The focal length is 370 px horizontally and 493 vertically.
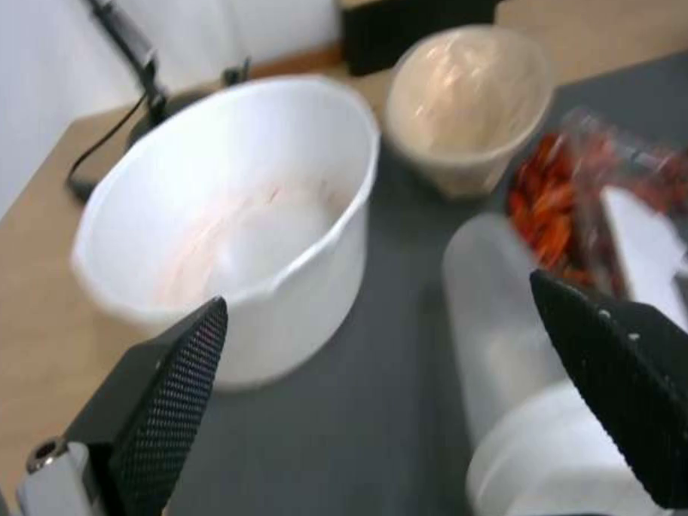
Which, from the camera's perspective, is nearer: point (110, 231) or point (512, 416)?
point (512, 416)

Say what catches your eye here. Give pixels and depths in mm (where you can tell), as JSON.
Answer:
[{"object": "clear plastic cup", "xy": [504, 349]}, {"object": "tan paper bowl", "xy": [467, 102], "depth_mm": 403}, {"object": "round white plastic bowl", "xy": [232, 214], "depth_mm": 402}]

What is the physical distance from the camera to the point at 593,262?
10.60 inches

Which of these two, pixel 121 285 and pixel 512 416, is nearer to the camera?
pixel 512 416

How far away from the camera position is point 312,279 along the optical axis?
0.769 feet

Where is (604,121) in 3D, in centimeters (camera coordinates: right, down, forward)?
(28.7, -11.3, 40.0)

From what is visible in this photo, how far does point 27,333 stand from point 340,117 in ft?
1.189

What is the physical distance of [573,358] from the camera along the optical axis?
0.330 feet

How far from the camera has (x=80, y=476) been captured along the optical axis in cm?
6.6

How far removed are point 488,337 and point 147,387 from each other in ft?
0.576

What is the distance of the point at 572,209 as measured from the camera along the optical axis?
310 millimetres

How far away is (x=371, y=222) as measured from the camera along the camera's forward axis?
0.366 metres

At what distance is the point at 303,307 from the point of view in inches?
9.66

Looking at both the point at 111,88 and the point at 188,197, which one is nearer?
the point at 188,197

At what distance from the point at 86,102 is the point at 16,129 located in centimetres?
13.1

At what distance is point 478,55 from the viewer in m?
0.409

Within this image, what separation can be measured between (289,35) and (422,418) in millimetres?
533

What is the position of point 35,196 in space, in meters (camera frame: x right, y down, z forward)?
(-0.450, -0.068, 0.530)
